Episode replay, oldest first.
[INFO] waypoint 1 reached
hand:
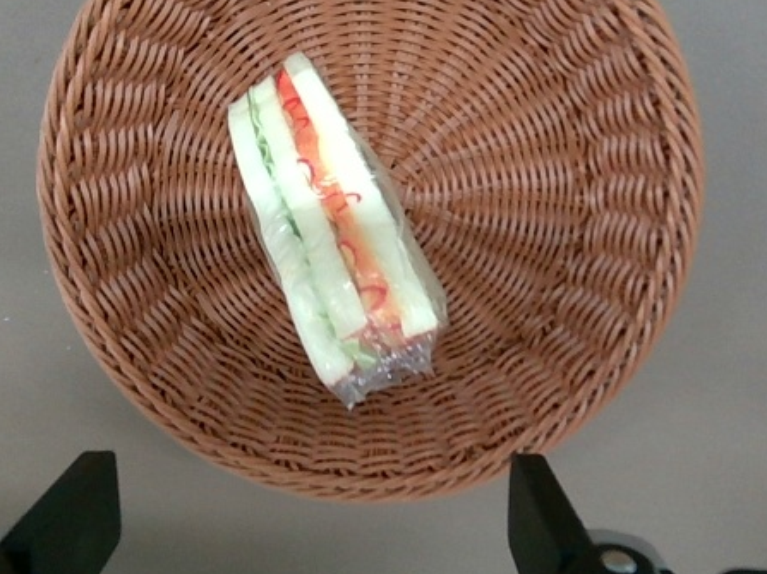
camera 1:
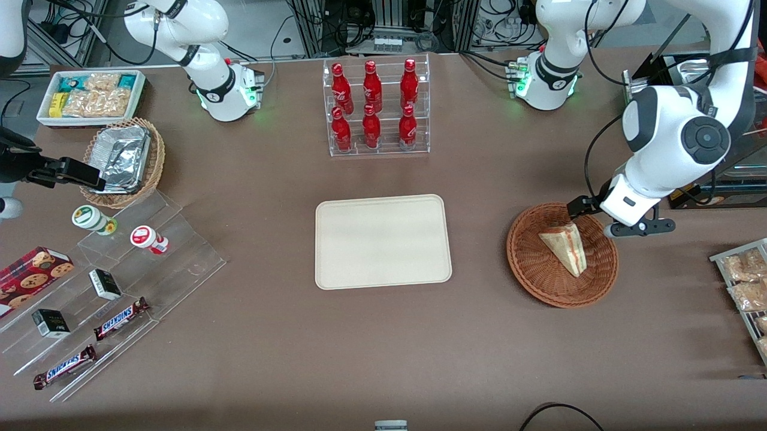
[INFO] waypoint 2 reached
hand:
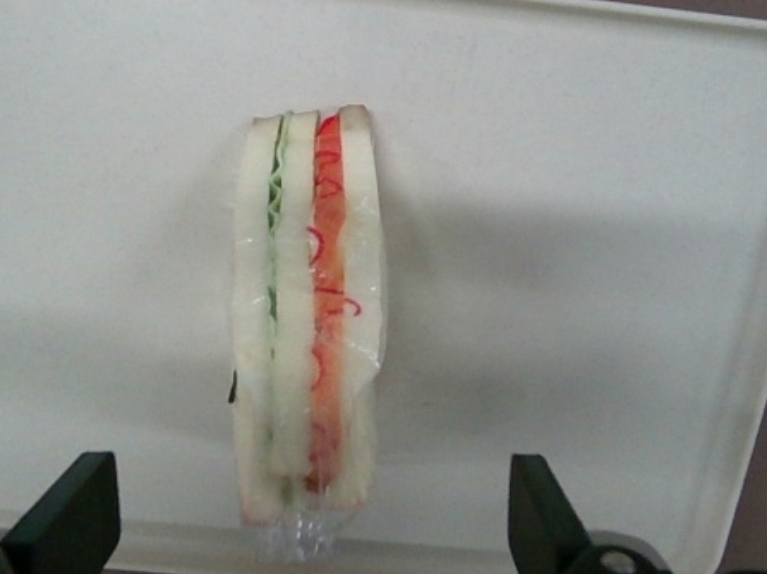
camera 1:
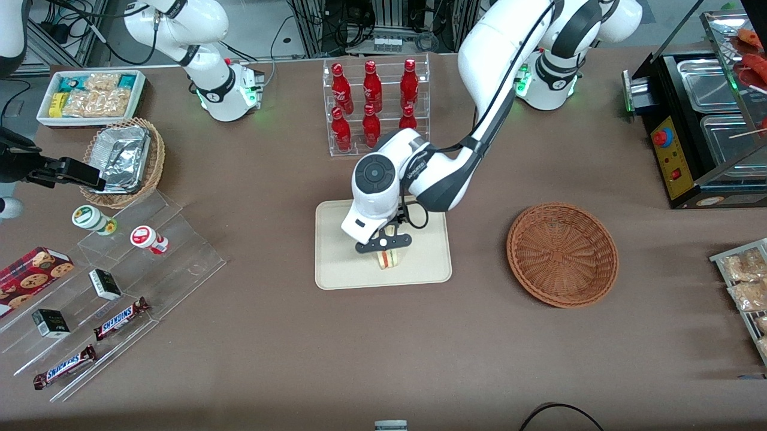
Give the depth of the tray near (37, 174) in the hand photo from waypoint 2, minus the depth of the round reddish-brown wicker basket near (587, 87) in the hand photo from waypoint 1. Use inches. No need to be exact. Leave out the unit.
-2

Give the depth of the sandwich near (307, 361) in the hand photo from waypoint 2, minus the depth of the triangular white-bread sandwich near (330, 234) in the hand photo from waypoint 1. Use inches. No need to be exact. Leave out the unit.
-2

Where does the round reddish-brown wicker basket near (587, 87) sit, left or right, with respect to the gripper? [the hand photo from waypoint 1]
right

